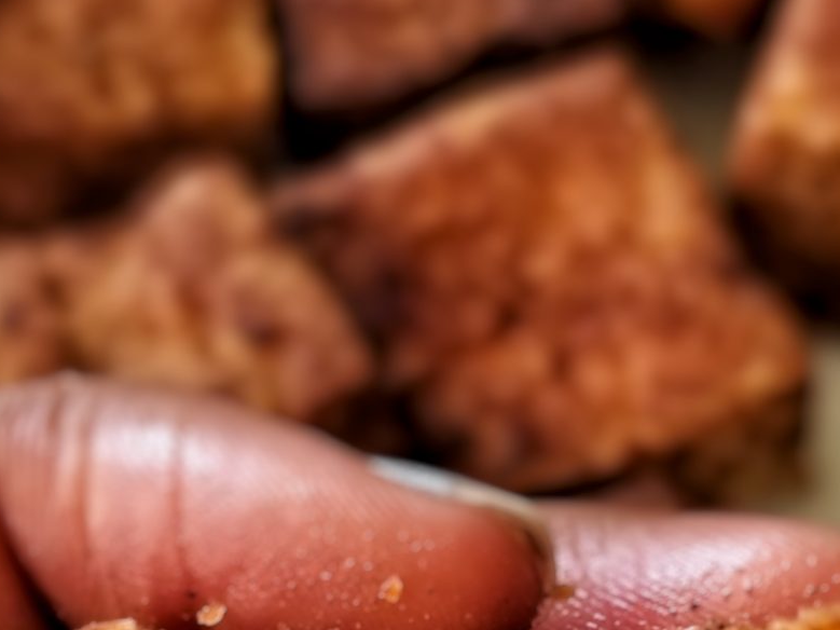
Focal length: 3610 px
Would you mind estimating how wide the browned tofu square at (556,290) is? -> approximately 3.9 centimeters
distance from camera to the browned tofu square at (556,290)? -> approximately 34.5 centimeters
